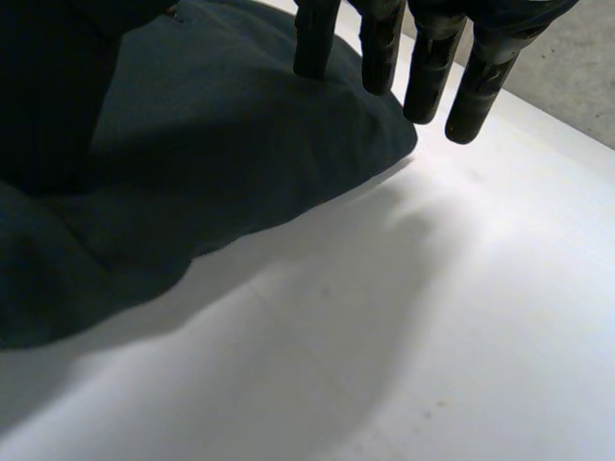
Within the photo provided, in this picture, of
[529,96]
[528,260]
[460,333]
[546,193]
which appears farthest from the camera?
[529,96]

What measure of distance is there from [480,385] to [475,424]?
1.7 centimetres

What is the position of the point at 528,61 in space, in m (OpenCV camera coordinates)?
(0.308, -0.227, 0.514)

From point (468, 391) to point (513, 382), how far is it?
27mm

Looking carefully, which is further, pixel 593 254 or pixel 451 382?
pixel 593 254

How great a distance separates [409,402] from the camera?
136 mm

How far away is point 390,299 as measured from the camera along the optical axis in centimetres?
16.7

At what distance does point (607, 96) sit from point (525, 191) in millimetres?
312

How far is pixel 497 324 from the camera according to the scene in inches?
7.10

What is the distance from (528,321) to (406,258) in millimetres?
71

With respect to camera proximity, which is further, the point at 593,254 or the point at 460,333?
the point at 593,254

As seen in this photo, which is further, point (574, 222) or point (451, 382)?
point (574, 222)

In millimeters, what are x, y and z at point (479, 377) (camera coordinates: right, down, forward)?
(72, 62, 155)

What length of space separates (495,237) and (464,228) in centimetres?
2.3

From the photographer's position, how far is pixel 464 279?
19.3cm

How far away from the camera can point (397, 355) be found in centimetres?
14.7

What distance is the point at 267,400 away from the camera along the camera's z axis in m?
0.122

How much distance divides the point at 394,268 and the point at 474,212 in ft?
0.312

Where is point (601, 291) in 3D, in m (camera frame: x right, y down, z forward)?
(0.183, 0.040, 0.231)

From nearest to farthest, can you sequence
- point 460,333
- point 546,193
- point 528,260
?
point 460,333 → point 528,260 → point 546,193

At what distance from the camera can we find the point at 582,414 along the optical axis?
0.163 meters

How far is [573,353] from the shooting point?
0.187 meters

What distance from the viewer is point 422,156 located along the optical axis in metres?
0.273
